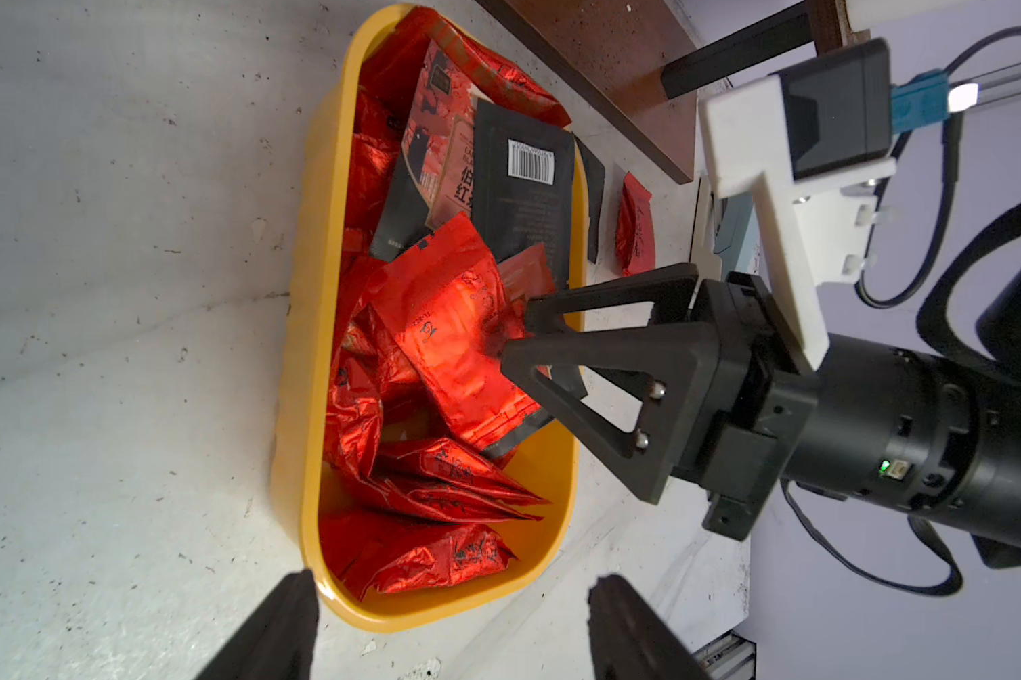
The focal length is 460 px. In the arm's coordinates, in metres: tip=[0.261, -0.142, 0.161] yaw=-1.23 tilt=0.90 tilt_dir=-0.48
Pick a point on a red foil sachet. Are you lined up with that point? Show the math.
Red foil sachet: pixel (445, 312)
Going straight down, the gripper lands at: (296, 520)
Offset right in the image ~ 0.057 m
Offset up in the image ~ 0.072 m
Image right, in the arm's axes = (cos(yaw), sin(yaw)) = (cos(-1.23), sin(-1.23)) = (0.334, -0.942)
Image up, in the arm's axes = (-sin(yaw), cos(yaw)) = (0.942, 0.334)
Move = offset right * image right + offset up * image up = 0.057 * (0.334, -0.942) + 0.072 * (0.942, 0.334) = (0.087, -0.030) m
Goal = tip + move = (0.261, -0.142) + (0.087, -0.030) = (0.348, -0.172) m
Distance to move = sqrt(0.087**2 + (-0.030)**2) = 0.092 m
Lined up (within 0.02 m)? 0.092 >= 0.02, so no
